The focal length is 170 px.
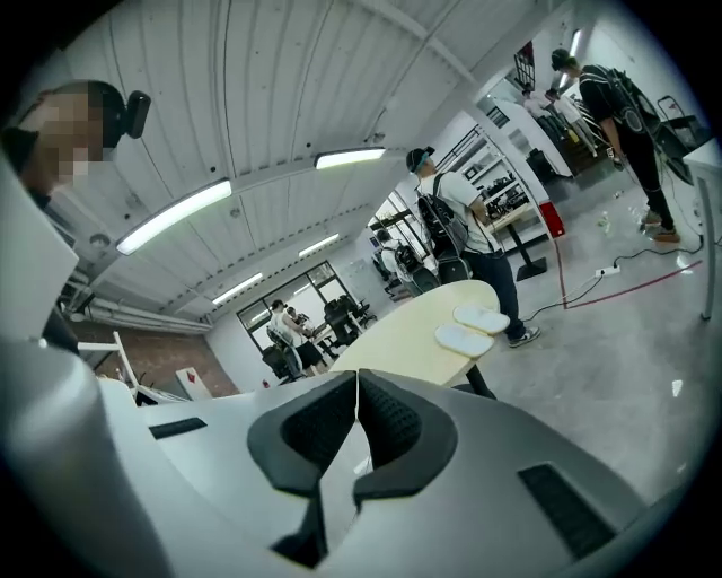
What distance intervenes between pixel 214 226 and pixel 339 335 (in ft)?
9.119

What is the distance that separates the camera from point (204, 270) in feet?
8.705

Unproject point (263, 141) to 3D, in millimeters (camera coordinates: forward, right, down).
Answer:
(1419, -1054, -1664)

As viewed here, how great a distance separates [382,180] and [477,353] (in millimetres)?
4759

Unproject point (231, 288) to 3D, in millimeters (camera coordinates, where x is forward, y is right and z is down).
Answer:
(3374, -2841, -22)

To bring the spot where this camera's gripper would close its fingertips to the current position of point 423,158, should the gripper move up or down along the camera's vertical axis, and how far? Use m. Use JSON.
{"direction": "up", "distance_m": 1.044}

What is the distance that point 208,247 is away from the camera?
226.6 centimetres

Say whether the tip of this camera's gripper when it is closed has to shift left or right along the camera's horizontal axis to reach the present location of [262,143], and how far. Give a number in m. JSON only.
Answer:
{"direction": "left", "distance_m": 1.068}

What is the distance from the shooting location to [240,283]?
3.469 meters

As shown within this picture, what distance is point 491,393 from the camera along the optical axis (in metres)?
0.859

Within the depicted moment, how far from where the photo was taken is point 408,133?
2.687 meters

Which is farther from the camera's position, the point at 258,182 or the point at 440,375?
the point at 258,182

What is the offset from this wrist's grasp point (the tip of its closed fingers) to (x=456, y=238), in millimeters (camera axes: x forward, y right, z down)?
(887, 650, -382)

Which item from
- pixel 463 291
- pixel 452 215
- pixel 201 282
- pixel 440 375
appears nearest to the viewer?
pixel 440 375

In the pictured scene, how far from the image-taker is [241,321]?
4.675 m

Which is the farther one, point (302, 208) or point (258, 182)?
point (302, 208)

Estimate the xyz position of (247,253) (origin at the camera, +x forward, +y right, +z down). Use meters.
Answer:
(3.291, -2.367, -0.778)

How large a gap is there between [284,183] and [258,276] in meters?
2.313

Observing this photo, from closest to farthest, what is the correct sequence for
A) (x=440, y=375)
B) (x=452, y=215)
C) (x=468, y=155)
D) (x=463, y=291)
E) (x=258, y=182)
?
(x=440, y=375), (x=463, y=291), (x=452, y=215), (x=258, y=182), (x=468, y=155)

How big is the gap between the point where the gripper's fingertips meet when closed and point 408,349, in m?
0.653

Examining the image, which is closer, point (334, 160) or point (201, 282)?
point (334, 160)

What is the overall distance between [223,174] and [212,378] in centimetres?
457.6

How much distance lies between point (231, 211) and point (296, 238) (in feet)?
6.322

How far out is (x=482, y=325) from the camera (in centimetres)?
45.8

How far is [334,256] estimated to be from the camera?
5852 mm

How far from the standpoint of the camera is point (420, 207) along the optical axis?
1.096 metres

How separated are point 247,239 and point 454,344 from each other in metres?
3.592
